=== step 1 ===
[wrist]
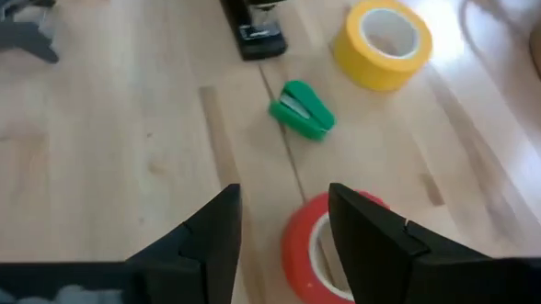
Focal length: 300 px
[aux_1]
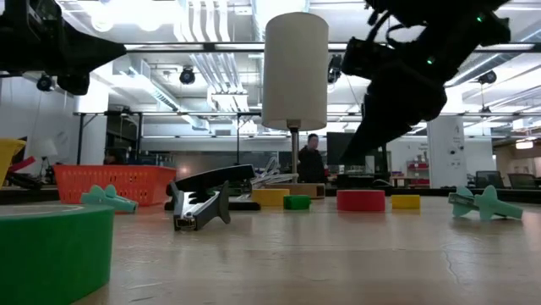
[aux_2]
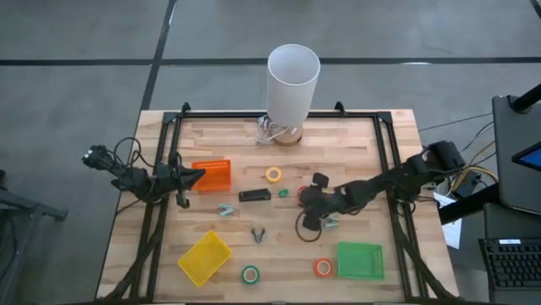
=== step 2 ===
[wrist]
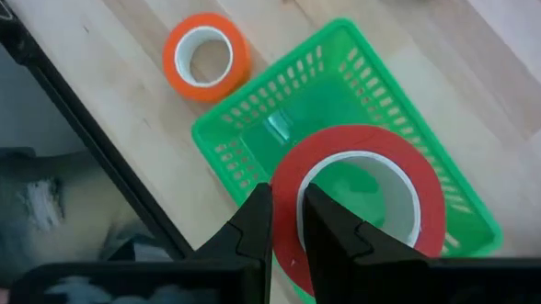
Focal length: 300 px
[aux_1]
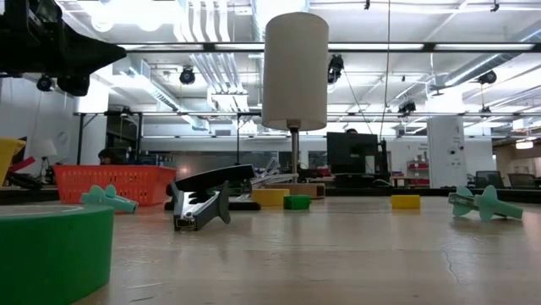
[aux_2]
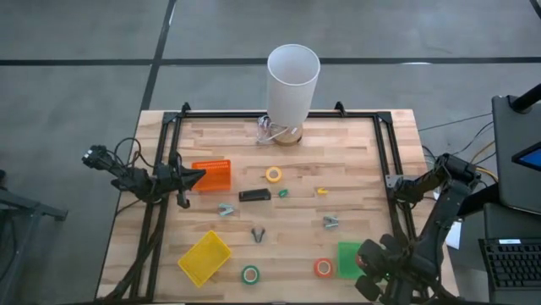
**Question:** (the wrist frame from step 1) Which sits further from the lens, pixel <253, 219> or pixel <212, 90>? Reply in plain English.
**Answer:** Measured from the camera, the farther of pixel <212, 90> and pixel <253, 219> is pixel <212, 90>.

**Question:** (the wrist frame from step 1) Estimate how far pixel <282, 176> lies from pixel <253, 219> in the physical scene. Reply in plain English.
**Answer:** The Euclidean distance from pixel <253, 219> to pixel <282, 176> measures 3.1 centimetres.

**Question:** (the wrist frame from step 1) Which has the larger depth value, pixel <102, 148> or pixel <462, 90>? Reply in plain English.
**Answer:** As for pixel <102, 148> and pixel <462, 90>, the farther away is pixel <462, 90>.

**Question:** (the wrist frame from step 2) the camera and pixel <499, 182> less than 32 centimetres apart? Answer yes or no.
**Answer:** yes

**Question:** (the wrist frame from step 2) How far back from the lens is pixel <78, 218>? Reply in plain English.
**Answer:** The camera sees pixel <78, 218> at a depth of 46.1 centimetres.

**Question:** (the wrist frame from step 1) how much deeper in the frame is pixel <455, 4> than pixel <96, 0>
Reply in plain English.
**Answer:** Depth-wise, pixel <455, 4> exceeds pixel <96, 0> by 5.9 centimetres.

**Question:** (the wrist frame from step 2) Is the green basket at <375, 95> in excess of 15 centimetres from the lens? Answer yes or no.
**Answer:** yes

